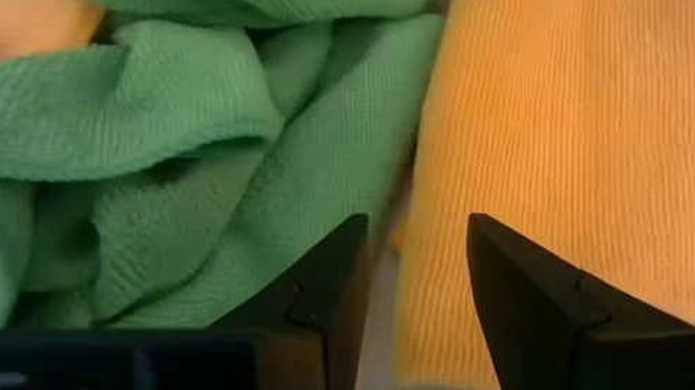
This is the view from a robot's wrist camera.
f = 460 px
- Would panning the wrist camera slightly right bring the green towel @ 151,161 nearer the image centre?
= no
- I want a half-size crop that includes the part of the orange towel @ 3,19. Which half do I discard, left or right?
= right
